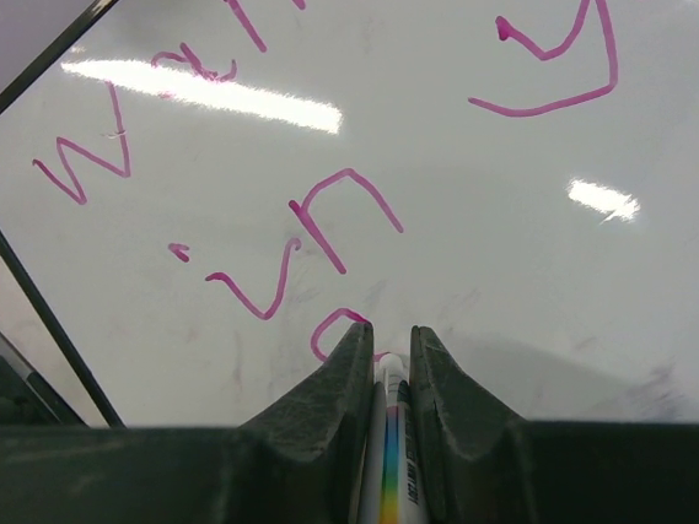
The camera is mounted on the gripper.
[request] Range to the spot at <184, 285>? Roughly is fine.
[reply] 21 cm.
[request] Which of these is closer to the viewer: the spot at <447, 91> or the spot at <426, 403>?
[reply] The spot at <426, 403>, by the look of it.
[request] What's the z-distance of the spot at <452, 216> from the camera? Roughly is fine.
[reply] Somewhere near 18 cm.
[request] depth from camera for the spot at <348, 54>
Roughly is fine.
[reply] Its depth is about 18 cm.
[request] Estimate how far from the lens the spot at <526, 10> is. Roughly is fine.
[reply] 16 cm from the camera.
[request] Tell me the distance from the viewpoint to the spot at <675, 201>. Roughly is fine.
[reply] Somewhere near 16 cm.
